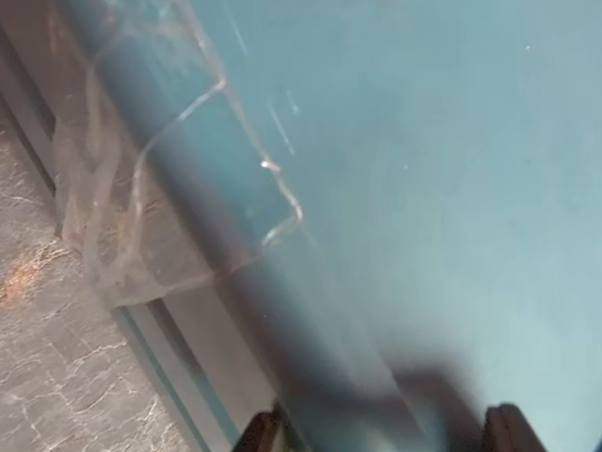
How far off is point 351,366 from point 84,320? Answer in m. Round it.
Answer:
0.23 metres.
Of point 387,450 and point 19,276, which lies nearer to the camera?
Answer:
Point 387,450.
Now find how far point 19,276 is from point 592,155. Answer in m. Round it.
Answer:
0.26 metres.
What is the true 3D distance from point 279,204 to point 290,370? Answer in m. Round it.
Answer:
0.02 metres.
